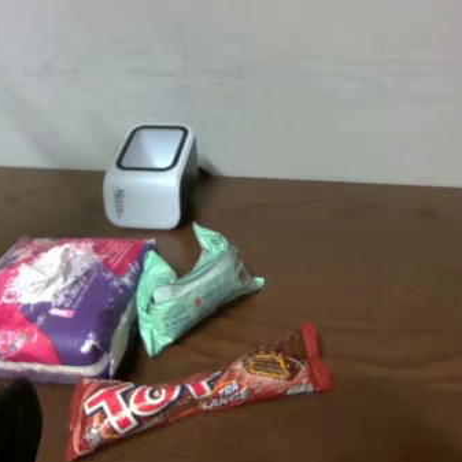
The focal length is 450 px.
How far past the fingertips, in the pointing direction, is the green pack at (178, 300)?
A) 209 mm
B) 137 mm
A) 209 mm
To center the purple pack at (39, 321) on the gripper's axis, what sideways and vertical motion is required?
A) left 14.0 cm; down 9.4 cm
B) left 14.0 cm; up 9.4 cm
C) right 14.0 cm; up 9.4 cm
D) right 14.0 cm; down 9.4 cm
A) left 14.0 cm; down 9.4 cm
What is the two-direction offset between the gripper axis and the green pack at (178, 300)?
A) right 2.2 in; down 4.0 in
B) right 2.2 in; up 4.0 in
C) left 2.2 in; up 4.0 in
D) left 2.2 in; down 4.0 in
D) left 2.2 in; down 4.0 in
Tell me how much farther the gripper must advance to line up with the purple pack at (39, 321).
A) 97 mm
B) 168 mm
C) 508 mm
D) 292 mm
B) 168 mm
